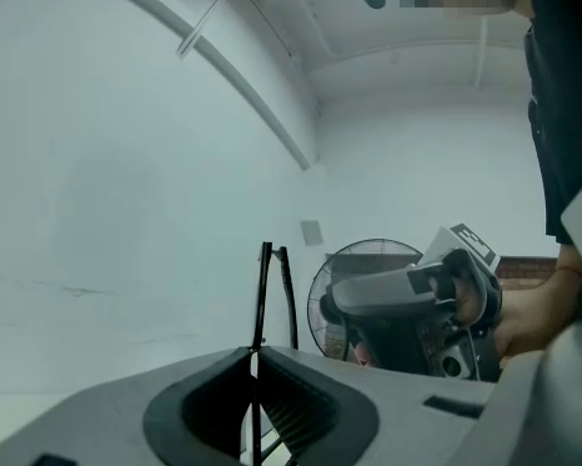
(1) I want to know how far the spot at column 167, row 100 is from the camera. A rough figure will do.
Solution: The photo places the spot at column 167, row 100 at a depth of 533 millimeters.
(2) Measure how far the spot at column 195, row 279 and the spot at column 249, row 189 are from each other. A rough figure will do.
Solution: The 3D distance between the spot at column 195, row 279 and the spot at column 249, row 189 comes to 535 millimeters.
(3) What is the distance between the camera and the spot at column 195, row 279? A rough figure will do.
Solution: The camera is separated from the spot at column 195, row 279 by 617 millimeters.
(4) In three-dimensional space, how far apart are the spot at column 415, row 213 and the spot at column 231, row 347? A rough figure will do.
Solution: A string stretched from the spot at column 415, row 213 to the spot at column 231, row 347 would measure 1589 millimeters.
